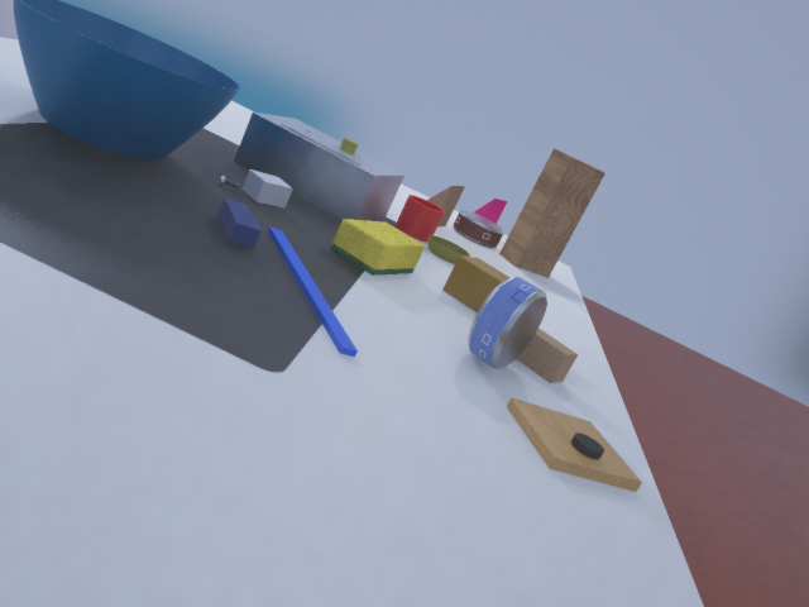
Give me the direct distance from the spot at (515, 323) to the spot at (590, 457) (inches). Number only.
5.5
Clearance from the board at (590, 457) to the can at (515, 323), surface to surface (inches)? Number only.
2.3
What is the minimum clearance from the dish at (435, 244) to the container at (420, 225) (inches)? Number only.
0.6
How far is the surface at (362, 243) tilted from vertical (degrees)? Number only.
0
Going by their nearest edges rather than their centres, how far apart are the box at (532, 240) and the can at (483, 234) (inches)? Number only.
0.6
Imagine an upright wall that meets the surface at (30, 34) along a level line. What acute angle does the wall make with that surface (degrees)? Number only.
22
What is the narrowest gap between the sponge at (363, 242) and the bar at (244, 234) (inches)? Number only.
4.2
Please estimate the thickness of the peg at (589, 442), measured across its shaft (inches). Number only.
1.0
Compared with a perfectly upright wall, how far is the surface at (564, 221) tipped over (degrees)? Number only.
0
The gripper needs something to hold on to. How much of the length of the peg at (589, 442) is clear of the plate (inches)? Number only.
0.3
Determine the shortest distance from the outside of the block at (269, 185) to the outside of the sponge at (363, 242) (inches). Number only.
3.9
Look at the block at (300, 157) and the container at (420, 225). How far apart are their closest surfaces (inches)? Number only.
0.7
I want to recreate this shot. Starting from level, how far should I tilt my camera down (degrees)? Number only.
16
